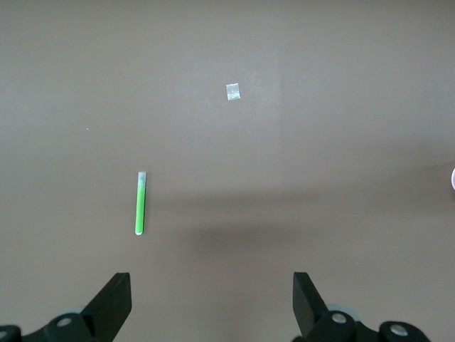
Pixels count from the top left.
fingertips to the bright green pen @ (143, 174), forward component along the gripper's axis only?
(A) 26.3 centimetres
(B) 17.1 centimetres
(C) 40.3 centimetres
C

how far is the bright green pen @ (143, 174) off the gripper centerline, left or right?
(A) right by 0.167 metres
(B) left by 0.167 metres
B

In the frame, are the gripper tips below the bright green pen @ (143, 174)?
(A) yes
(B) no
A

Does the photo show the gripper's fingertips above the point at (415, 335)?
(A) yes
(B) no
A

